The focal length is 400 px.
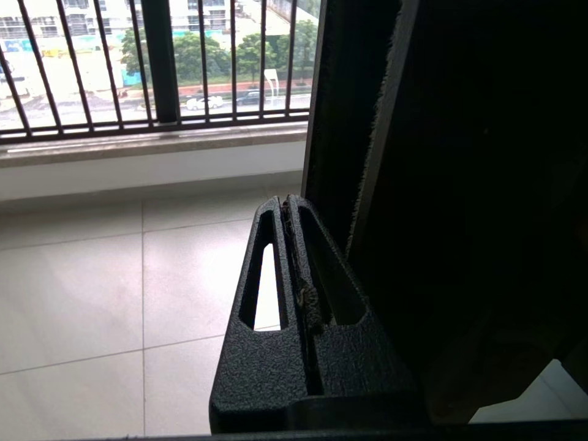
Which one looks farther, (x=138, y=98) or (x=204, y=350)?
(x=138, y=98)

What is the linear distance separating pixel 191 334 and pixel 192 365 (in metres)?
0.12

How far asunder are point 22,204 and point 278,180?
3.965 feet

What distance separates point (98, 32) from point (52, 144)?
534mm

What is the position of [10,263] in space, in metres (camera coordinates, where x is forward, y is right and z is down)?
(1.447, -1.122, 0.168)

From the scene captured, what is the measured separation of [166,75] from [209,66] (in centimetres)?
20.1

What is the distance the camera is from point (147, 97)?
1.81 m

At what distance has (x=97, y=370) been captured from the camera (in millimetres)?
1165

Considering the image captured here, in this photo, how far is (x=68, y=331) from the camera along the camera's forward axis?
1.25 m

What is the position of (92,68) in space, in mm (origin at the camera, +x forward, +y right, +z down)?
(1683, -902, -679)

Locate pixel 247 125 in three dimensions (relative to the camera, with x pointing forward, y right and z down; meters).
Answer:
(1.997, -0.242, -0.483)

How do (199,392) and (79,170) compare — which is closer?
(199,392)

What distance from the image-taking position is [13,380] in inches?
43.72

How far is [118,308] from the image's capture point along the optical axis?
53.03 inches

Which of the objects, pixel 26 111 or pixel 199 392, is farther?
pixel 26 111

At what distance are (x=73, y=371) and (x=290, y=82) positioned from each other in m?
1.55

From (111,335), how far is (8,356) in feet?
1.04

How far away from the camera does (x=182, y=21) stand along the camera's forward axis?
5.418 feet

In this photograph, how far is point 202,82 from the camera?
1837 millimetres

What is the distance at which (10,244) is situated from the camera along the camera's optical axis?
4.993 ft

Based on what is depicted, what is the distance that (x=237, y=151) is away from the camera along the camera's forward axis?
1.84 meters
